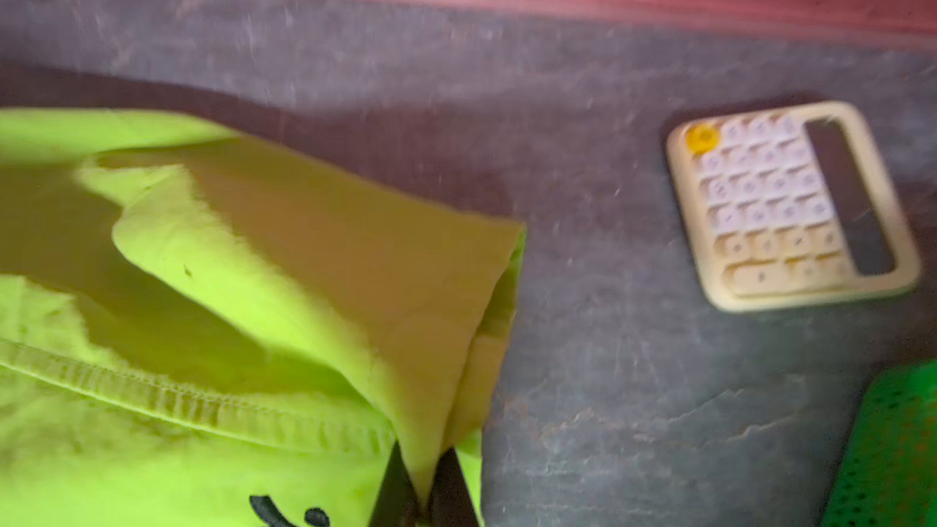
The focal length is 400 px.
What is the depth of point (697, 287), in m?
0.277
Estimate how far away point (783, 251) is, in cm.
25.9
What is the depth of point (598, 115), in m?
0.316
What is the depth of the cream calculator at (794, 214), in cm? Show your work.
Physical span ≈ 12.6 cm
Edges: (780, 108), (806, 305)
Span in pixels = √((806 − 780)² + (305 − 108)²) = 199 px
Depth = focal length × physical span / span in pixels = 400 × 12.6 / 199 = 25.3 cm
